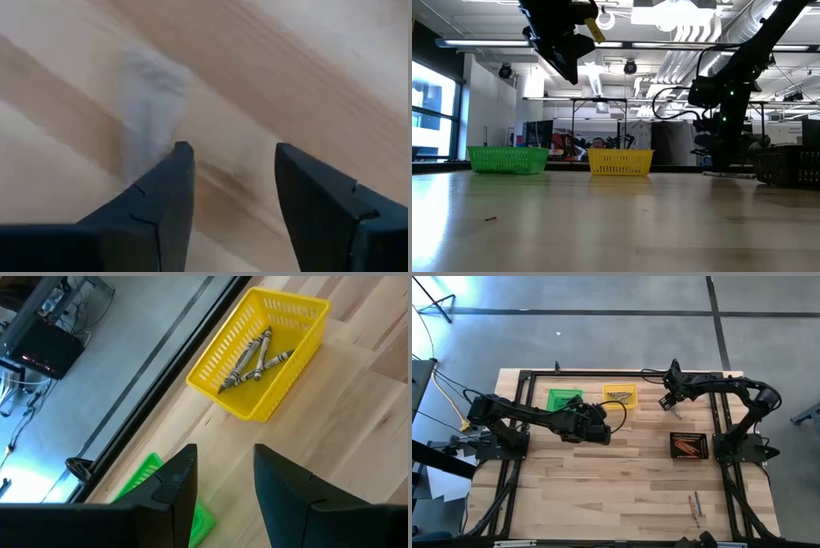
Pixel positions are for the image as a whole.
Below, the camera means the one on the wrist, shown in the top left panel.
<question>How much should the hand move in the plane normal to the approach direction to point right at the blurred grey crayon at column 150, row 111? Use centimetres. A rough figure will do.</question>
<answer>3 centimetres to the left; 1 centimetre up</answer>
